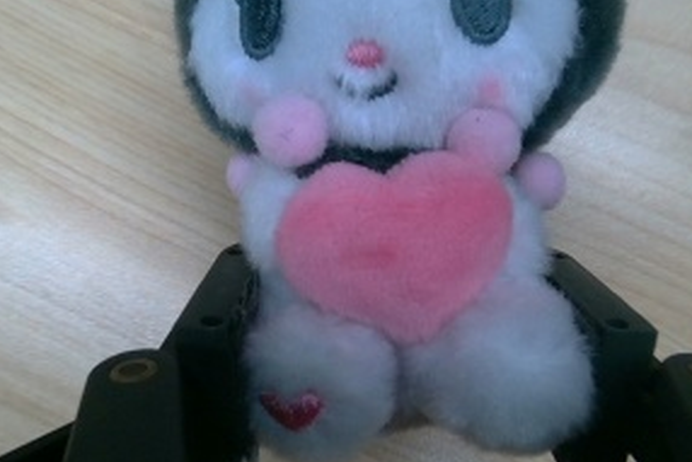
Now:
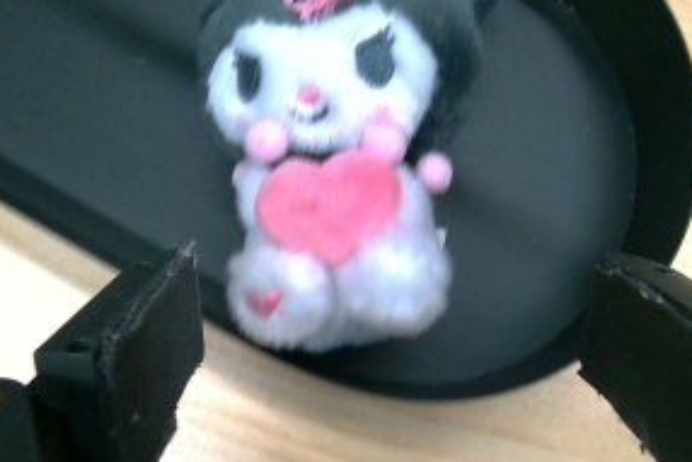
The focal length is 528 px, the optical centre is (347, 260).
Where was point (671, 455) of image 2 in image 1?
on the gripper
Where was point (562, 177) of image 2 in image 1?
out of view
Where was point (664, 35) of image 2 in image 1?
out of view
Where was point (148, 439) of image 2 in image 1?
on the gripper
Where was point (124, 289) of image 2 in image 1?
on the gripper
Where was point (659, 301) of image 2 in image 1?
on the gripper
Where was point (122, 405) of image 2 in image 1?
on the gripper
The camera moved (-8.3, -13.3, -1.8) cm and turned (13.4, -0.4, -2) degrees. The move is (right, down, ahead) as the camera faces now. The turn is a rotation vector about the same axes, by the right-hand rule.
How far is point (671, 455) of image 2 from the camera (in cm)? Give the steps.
In image 1: it moves with the camera, so can't triangulate
Estimated depth ≈ 7.5 cm
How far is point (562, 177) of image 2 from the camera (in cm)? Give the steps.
In image 1: out of view, so can't triangulate
Estimated depth ≈ 17.0 cm
